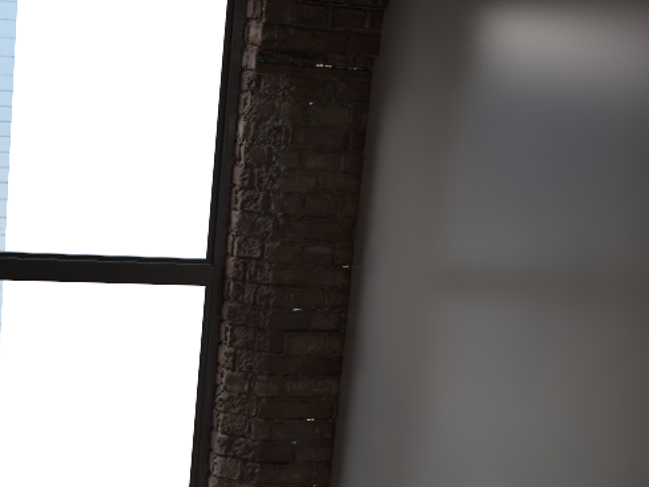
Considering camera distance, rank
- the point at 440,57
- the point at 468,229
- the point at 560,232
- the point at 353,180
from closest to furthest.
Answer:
the point at 560,232
the point at 468,229
the point at 440,57
the point at 353,180

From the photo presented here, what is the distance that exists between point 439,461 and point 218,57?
1517 mm

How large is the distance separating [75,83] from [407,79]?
107 cm

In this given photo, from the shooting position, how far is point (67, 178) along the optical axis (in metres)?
3.81

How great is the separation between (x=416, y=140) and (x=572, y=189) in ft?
2.90

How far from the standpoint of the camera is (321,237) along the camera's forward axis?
3.93m

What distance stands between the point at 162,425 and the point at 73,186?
2.91ft

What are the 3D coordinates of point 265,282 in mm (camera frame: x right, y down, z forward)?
(-198, 130, 3913)

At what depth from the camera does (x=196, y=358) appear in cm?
405

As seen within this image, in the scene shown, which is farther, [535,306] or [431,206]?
[431,206]

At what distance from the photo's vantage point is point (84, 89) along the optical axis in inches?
149

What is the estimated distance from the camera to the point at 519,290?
2923 mm

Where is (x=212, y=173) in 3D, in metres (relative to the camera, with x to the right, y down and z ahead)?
(-0.38, -0.24, 3.97)

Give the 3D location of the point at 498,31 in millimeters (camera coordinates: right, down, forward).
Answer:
(443, -545, 3079)

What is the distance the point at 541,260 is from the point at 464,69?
68cm

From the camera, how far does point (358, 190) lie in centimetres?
394

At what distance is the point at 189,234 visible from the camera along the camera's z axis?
3981 millimetres

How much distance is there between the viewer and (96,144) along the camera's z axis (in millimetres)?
3822

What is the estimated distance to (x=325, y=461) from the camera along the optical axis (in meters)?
4.09

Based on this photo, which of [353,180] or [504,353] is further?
[353,180]

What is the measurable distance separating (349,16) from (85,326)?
4.38 feet

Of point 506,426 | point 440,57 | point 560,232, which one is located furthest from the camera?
point 440,57
